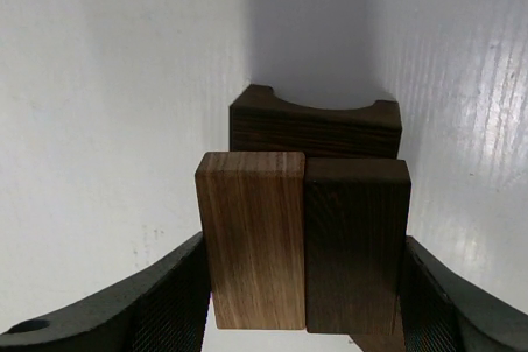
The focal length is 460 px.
**To help someone find the darker block at pixel column 356, row 245, should I tell them to look right of the wood blocks in the image?**
Yes.

**In a horizontally mirrored copy of this shot, the wood blocks sits on which side of the darker block at pixel column 356, row 245, left or right?**
Right.

**If a scanner read this picture from top to bottom, which of the wood blocks or the dark notched block at pixel column 315, row 122 would get scanned first?**
The dark notched block.

